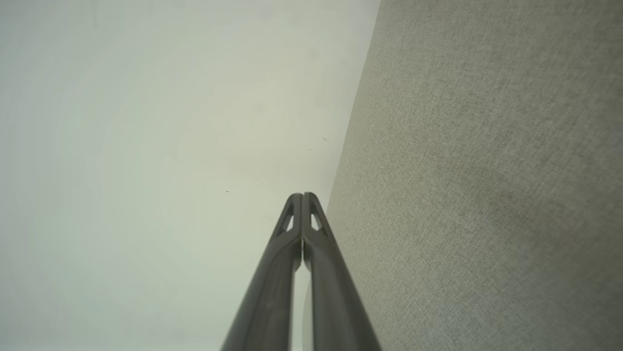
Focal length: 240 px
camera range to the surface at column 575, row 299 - 10 cm
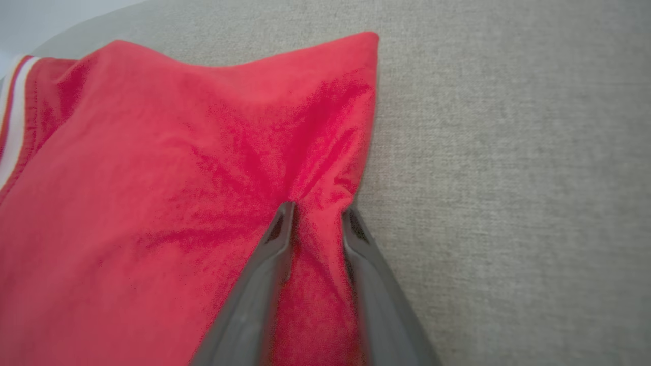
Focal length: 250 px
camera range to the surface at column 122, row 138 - 12 cm
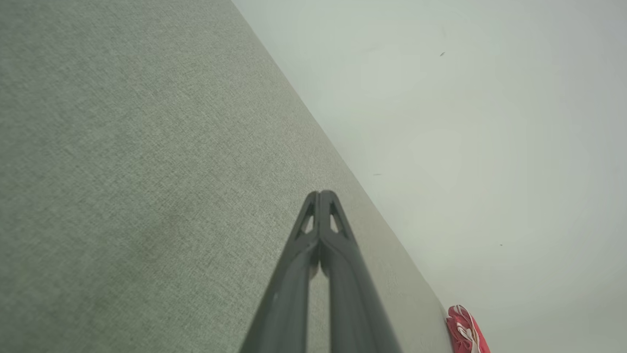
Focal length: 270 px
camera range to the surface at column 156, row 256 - 15 cm
